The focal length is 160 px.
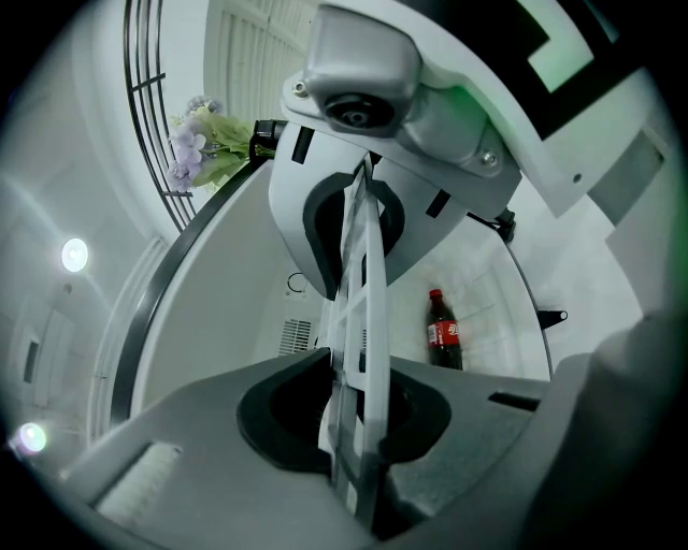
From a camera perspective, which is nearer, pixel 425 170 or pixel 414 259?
pixel 425 170

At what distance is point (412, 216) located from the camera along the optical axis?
8.9cm

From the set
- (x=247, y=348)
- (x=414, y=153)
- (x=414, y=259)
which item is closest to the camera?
(x=414, y=153)

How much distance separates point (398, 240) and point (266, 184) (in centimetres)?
17.9

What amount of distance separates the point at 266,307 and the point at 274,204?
0.23 meters

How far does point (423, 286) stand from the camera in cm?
37.0

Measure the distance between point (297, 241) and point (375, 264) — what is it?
0.211 ft

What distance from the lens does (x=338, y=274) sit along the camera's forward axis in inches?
4.79

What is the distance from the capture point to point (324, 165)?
0.08 meters

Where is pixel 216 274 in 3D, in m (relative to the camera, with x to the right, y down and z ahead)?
(-0.111, 0.001, 0.122)

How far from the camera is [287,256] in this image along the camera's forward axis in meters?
0.33

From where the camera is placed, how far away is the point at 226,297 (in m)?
0.14

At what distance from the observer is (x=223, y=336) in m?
0.14

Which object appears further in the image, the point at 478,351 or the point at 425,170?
the point at 478,351

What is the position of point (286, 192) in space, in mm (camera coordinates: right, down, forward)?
(-35, -50, 92)

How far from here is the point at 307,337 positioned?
10.70 inches

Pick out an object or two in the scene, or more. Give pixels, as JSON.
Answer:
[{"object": "black wire grid", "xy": [134, 63]}]

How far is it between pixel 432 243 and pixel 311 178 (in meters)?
0.08
